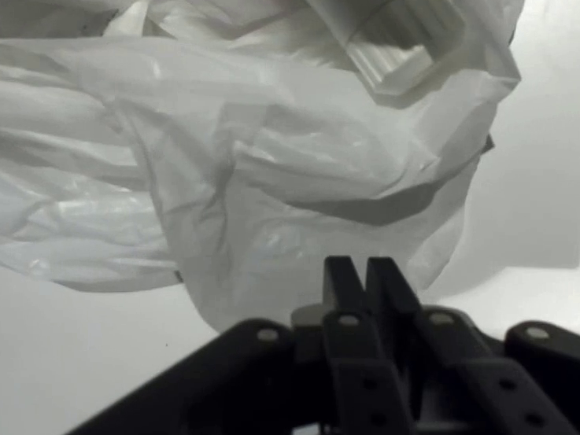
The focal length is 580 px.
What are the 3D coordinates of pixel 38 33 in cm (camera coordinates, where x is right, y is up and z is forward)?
(-9.9, 7.2, 22.2)

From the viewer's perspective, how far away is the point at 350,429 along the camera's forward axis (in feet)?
0.283

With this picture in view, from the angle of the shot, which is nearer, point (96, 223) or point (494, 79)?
point (494, 79)

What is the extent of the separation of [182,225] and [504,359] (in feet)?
0.340

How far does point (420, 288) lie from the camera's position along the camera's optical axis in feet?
0.690

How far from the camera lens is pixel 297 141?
0.562ft

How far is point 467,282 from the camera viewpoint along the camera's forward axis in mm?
209

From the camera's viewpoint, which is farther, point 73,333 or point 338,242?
point 73,333

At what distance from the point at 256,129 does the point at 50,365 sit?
0.175 m

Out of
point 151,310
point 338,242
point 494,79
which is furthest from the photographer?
point 151,310

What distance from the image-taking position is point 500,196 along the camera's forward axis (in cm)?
20.2

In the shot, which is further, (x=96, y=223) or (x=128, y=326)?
(x=128, y=326)

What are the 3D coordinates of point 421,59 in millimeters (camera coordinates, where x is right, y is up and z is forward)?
(37, 45, 167)

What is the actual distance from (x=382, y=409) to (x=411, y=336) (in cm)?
4.3

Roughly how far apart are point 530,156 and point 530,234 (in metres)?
0.026

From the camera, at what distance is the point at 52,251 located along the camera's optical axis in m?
0.213

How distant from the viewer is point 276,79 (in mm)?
172

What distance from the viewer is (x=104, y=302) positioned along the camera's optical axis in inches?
10.08

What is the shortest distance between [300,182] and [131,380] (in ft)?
0.457

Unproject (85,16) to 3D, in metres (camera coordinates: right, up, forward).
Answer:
(-0.079, 0.078, 0.219)

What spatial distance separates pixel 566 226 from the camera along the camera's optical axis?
0.649 ft

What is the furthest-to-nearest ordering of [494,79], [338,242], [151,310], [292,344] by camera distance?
[151,310] → [338,242] → [494,79] → [292,344]

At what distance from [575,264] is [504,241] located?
0.023 meters
